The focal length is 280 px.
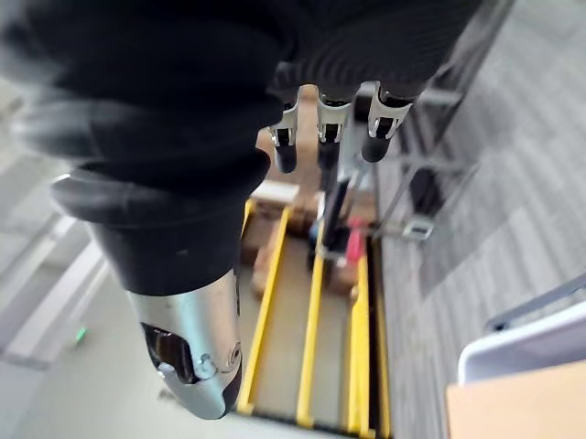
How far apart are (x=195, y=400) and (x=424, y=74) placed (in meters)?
0.127

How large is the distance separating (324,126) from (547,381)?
31.4cm

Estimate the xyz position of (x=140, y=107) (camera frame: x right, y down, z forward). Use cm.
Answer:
(-2.1, -1.7, 3.9)

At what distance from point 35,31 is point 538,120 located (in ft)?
4.786

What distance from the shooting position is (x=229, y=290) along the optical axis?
2.82 inches

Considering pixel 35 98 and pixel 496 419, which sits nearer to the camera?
pixel 35 98

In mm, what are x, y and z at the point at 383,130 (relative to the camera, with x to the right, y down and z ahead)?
(50, -51, 143)

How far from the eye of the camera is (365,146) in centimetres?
17.4

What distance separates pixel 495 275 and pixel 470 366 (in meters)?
0.893

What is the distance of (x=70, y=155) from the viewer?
0.138 feet

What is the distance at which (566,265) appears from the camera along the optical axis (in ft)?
2.771

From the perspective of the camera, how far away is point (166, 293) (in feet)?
0.200

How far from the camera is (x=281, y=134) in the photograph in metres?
0.132

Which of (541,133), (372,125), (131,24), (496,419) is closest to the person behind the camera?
(131,24)

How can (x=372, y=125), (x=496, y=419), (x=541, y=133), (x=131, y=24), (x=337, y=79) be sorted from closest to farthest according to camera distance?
(x=131, y=24) → (x=337, y=79) → (x=372, y=125) → (x=496, y=419) → (x=541, y=133)

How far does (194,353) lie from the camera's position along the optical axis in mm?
73

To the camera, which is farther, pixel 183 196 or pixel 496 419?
pixel 496 419

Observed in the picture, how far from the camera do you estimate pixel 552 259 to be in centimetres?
89.4

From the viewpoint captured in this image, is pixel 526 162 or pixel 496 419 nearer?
pixel 496 419

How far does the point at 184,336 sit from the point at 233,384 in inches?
2.28

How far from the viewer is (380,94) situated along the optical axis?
11.2cm

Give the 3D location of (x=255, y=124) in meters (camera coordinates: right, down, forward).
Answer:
(-0.005, -0.019, 0.050)

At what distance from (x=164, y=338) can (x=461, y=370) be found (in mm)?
511
